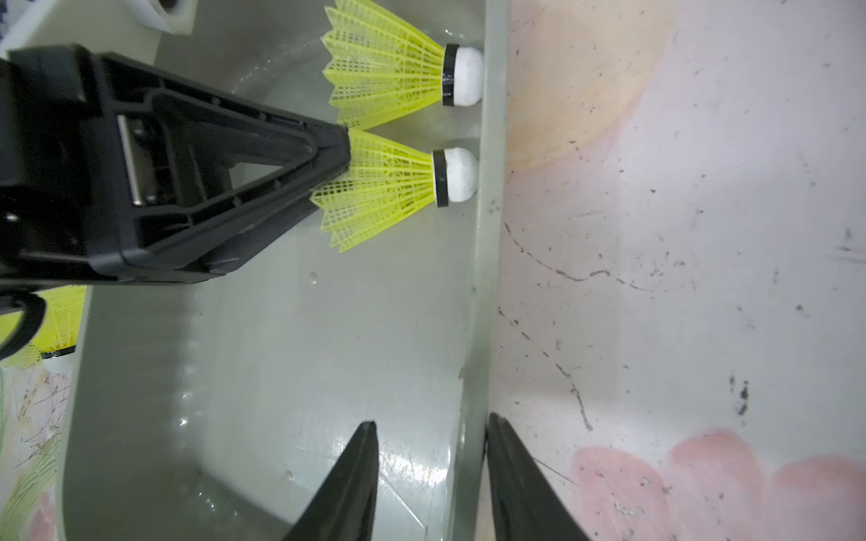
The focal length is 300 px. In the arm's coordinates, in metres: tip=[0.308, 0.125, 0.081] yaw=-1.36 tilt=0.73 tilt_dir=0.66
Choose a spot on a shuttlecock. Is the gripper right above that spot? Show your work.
Shuttlecock: at (395, 179)
Going straight down, the gripper lands at: (477, 393)
Gap right in the image ≈ -0.028 m
Gap up in the image ≈ 0.096 m
Image right, in the arm's axes = (cos(yaw), sin(yaw)) = (cos(-1.36), sin(-1.36)) = (0.209, -0.978)
Image up, in the arm's axes = (-sin(yaw), cos(yaw)) = (0.978, 0.209)
Move = gap right · image right + gap up · image up = -0.028 · (0.209, -0.978) + 0.096 · (0.978, 0.209) = (0.088, 0.047) m
Goal = tip + move = (0.308, 0.125) + (0.088, 0.047) = (0.396, 0.172) m
Length of the move = √(0.088² + 0.047²) = 0.100 m
Lined up (within 0.02 m)? 0.100 ≥ 0.02, so no
